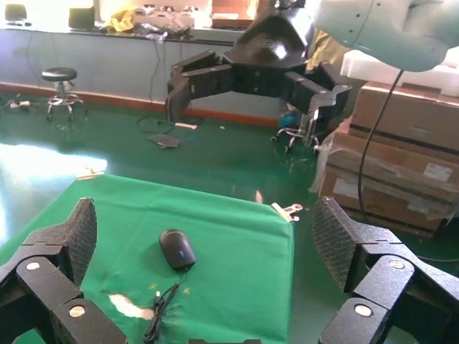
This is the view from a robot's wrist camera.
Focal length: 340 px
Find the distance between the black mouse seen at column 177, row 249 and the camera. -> 68.1 cm
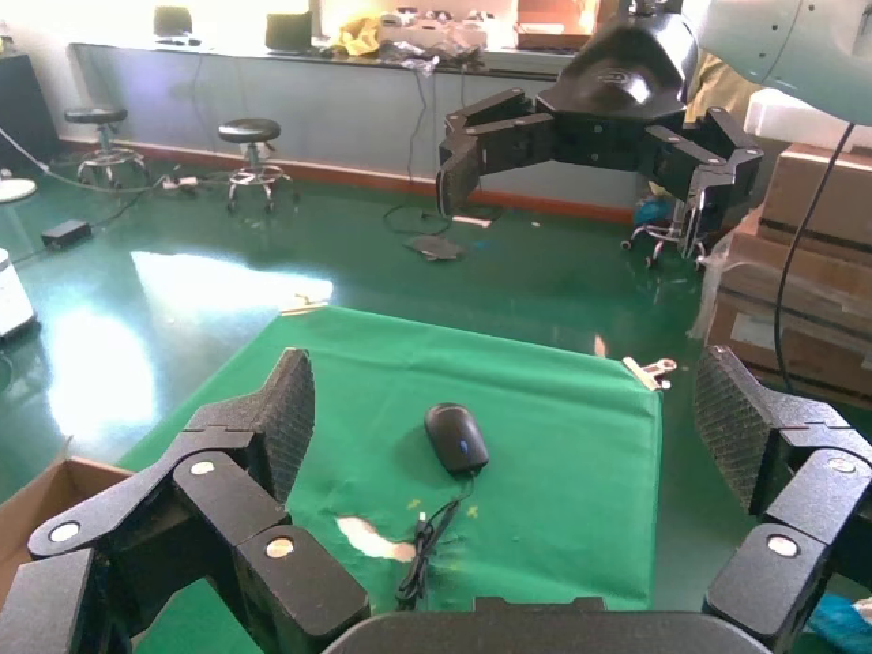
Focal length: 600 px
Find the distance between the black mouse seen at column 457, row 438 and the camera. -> 68.1 cm
